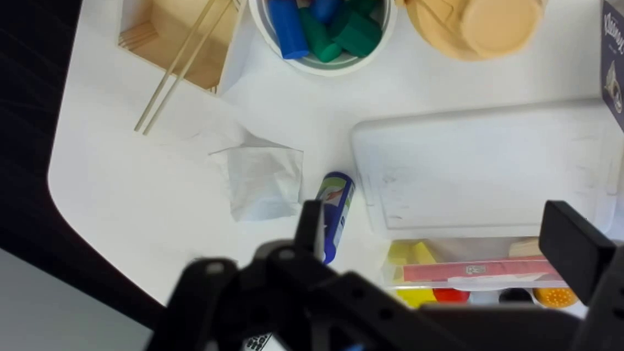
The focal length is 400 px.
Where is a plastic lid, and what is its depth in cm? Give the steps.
Location: (484, 174)
Opposite edges: (362, 182), (621, 163)
Span in the image = sqrt((621 - 362)**2 + (182 - 163)**2) = 260 px
Real span ~ 32.5 cm
Distance from the camera = focal length * real span / span in the image = 400 * 32.5 / 260 = 50.0 cm
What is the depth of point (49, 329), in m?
2.086
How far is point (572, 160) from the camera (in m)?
0.502
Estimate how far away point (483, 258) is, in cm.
59.5
